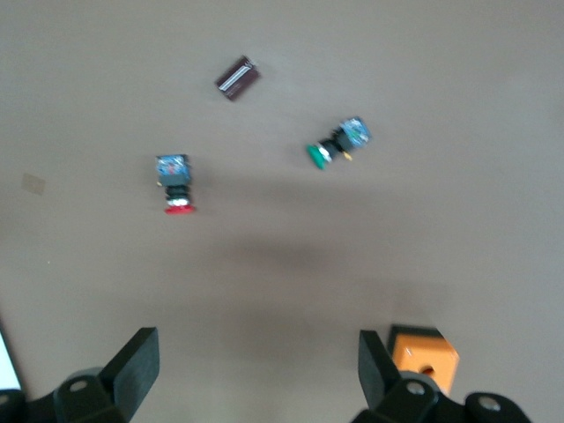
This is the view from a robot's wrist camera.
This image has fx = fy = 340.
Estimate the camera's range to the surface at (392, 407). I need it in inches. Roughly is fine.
4 inches.
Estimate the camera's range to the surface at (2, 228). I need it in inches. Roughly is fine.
19 inches.
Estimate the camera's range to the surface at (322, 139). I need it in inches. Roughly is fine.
18 inches.
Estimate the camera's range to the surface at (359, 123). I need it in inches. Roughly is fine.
17 inches.
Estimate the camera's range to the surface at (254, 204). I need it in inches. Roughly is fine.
19 inches.
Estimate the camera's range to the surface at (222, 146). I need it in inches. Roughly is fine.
18 inches.
